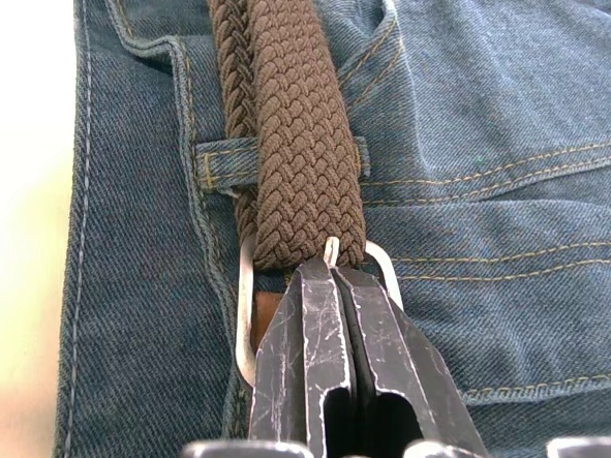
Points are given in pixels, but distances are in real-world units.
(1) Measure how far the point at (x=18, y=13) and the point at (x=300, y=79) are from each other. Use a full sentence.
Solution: The point at (x=18, y=13) and the point at (x=300, y=79) are 111 millimetres apart.
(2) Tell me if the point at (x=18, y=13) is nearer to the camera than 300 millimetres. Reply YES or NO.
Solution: YES
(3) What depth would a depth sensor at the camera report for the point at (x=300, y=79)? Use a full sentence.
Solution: Measured from the camera, the point at (x=300, y=79) is 113 millimetres away.
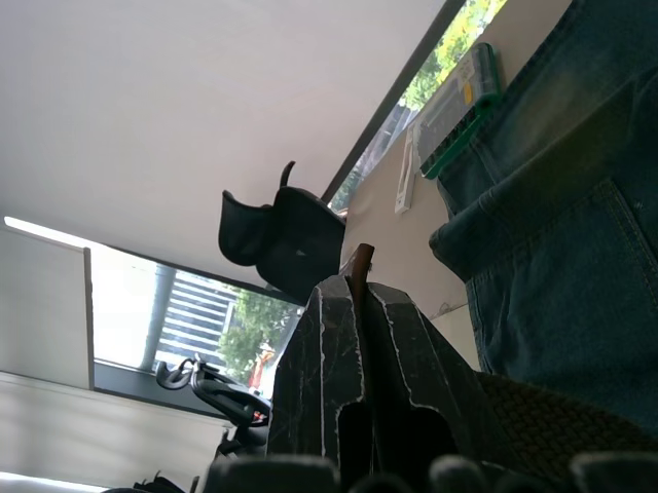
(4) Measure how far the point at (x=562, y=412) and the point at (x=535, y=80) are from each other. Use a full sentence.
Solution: The point at (x=562, y=412) and the point at (x=535, y=80) are 413 millimetres apart.
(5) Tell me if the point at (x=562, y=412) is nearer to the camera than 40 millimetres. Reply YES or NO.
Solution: NO
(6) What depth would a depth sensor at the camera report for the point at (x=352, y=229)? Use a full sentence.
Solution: Measured from the camera, the point at (x=352, y=229) is 857 millimetres away.
